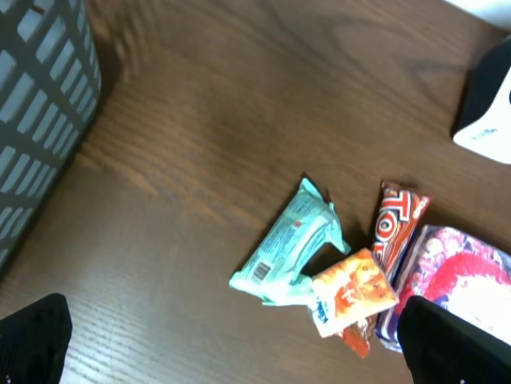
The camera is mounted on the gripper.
### To grasp the packet at [351, 287], what opening width is needed? Tell me briefly.
roughly 4.8 cm

### How far into the scene is the packet at [351, 287], counting from the camera? Answer in a sentence.
It's roughly 30.1 cm from the lens.

